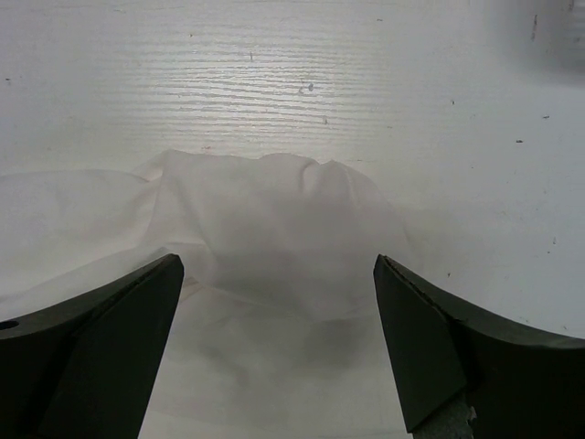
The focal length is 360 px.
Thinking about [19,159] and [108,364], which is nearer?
[108,364]

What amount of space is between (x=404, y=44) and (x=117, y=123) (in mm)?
184

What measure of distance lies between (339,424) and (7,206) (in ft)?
0.887

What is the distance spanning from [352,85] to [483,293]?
16.7 centimetres

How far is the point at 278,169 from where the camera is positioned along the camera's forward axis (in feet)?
0.743

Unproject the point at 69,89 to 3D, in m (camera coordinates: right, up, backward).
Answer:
(-0.137, 0.083, -0.216)

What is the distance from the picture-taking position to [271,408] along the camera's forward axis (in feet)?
0.845

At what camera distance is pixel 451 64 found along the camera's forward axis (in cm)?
22.1

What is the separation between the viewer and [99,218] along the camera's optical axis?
0.230 metres

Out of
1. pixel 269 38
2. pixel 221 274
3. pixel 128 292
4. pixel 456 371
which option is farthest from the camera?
pixel 221 274

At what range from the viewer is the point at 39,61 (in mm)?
213

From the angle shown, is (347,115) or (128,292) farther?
(347,115)

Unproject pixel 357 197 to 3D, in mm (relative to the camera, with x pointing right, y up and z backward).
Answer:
(42, 18, -231)

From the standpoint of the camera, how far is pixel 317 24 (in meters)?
0.215

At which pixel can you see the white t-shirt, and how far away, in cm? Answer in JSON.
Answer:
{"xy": [265, 206], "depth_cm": 23.1}

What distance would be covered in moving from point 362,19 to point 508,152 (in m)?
0.126

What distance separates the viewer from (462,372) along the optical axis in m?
0.075

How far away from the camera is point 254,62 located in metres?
0.217
